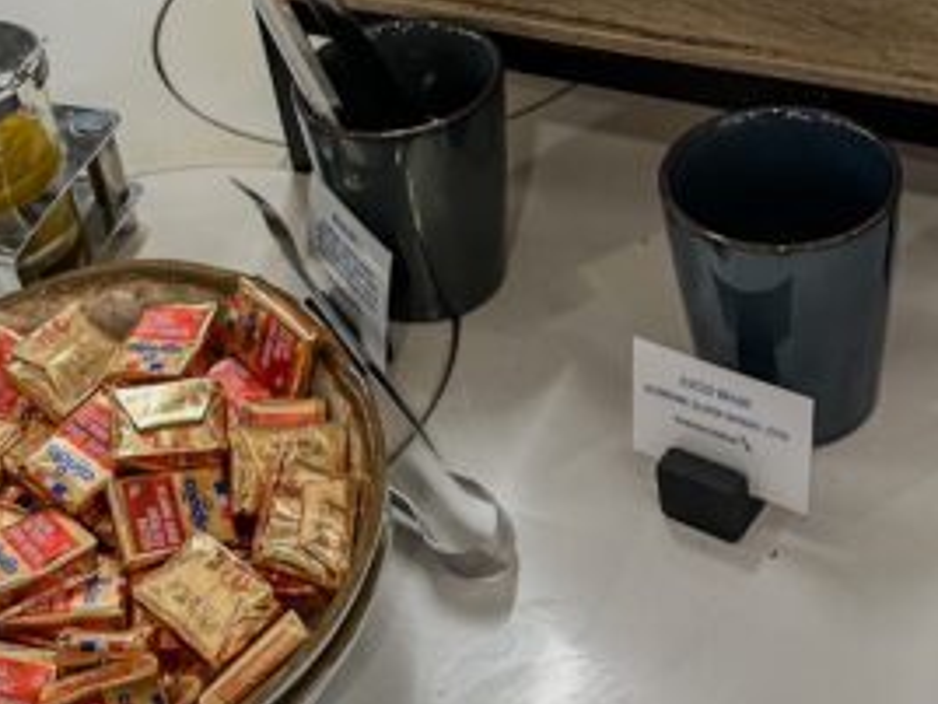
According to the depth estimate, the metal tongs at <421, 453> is 97 centimeters from the camera.
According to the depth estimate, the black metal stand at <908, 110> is 96 centimeters from the camera.
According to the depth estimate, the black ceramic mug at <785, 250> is 88 centimeters from the camera.
